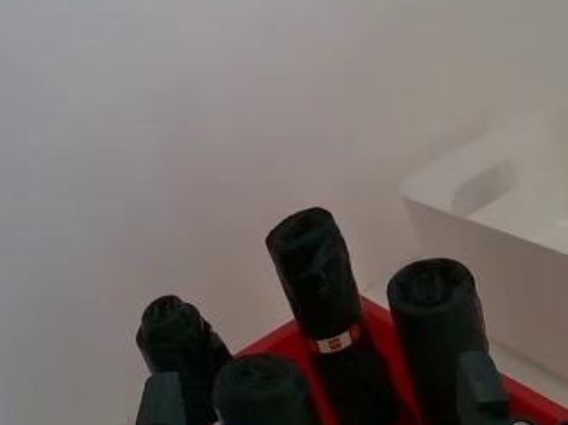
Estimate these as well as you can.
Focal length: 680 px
What's the z-distance of the point at (286, 372) from the camera in mm?
=> 288
Let me know the depth of the point at (64, 124). Measure in mm.
=> 473
Say the depth of the point at (561, 358). Measure in mm.
=> 444
What's the z-distance of the point at (42, 358) from the camera in mm?
=> 503
Can you tell how far the point at (224, 272) is from the camera in mm?
=> 559
How far is the point at (512, 166) from me, looking through this camera in mm?
=> 591
Compute the depth of the point at (100, 357) in camera coordinates. Measure in mm.
=> 525
